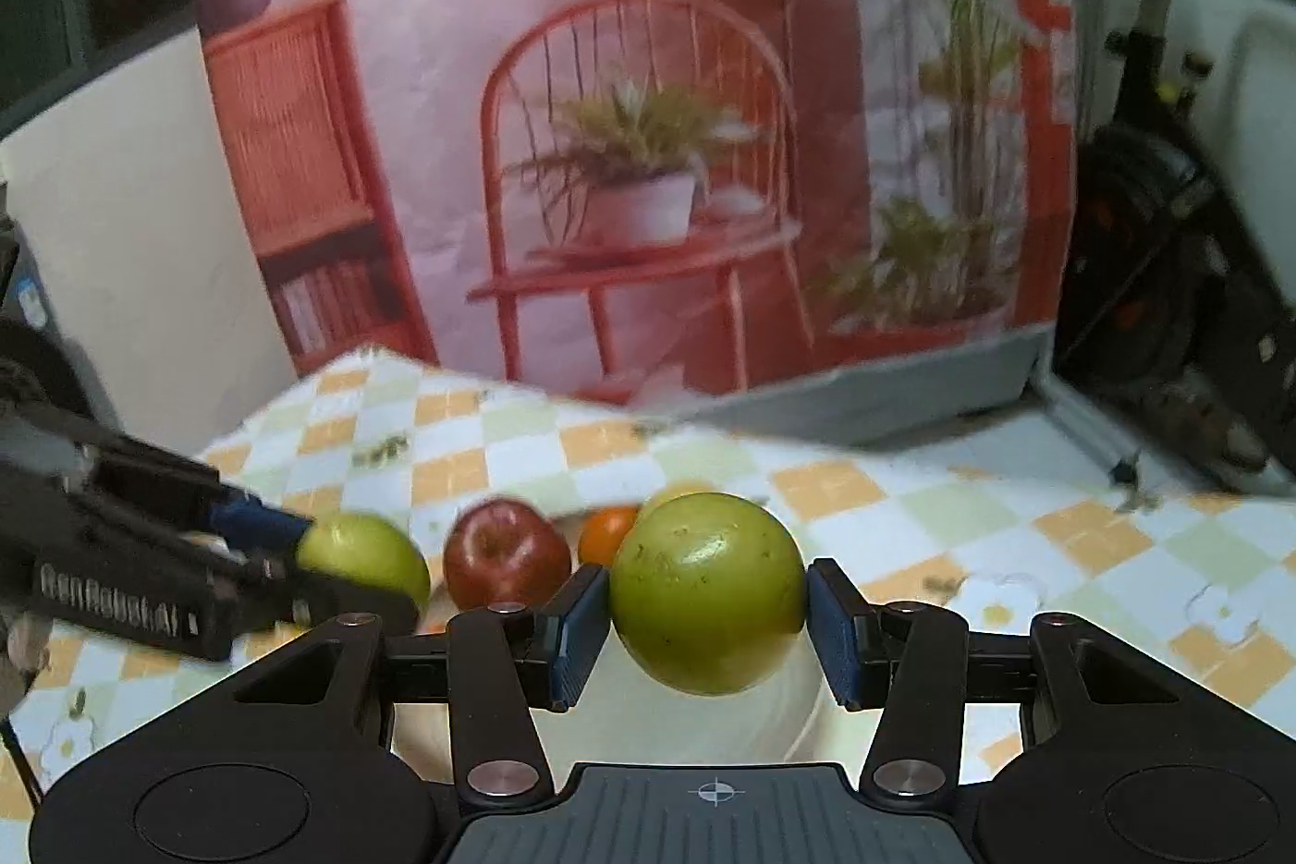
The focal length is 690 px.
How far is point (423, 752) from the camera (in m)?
0.237
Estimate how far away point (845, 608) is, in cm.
10.9
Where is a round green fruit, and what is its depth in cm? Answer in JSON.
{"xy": [708, 591], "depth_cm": 12.4}
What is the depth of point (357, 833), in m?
0.045
